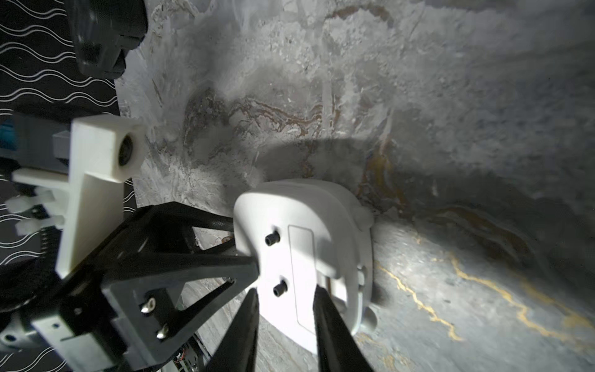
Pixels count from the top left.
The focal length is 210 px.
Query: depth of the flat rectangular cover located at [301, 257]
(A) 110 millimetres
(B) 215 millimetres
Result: A
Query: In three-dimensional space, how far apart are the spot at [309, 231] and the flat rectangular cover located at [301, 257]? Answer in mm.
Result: 16 millimetres
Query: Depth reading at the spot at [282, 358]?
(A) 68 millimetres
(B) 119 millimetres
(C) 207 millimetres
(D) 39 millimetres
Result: C
